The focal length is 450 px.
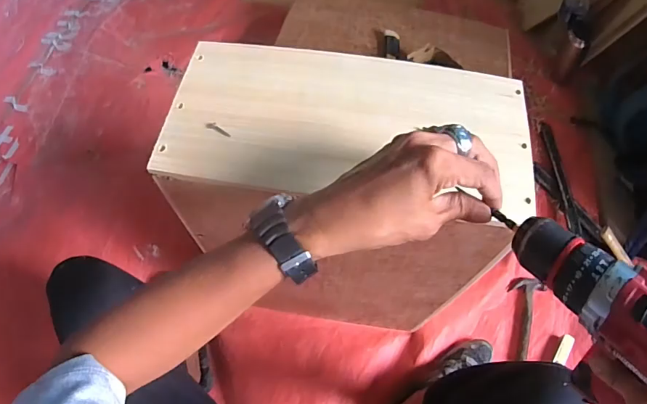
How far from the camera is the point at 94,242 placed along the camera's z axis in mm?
1004

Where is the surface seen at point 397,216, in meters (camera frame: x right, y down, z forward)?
(0.052, 0.010, 0.312)

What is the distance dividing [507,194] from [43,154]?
49.35 inches

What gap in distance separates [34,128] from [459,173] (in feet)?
4.472

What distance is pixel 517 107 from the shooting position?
1.570 feet

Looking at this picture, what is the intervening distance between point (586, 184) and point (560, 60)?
0.407m

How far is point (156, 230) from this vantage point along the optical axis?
3.410ft

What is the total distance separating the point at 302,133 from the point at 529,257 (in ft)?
0.838

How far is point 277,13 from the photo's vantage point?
1351 millimetres

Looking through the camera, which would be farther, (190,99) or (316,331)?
(316,331)

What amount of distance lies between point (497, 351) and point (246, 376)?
1.903ft

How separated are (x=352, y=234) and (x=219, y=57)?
30.6cm

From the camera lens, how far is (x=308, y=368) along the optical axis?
0.924 metres

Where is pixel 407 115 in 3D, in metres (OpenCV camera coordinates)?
(0.090, -0.089, 0.458)

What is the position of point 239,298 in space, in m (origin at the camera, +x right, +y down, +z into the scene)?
(-0.060, 0.072, 0.320)

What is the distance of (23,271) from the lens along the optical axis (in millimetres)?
987

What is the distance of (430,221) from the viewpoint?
32.6cm

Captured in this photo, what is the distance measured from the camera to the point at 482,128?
0.456m

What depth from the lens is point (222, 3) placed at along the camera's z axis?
4.655 ft
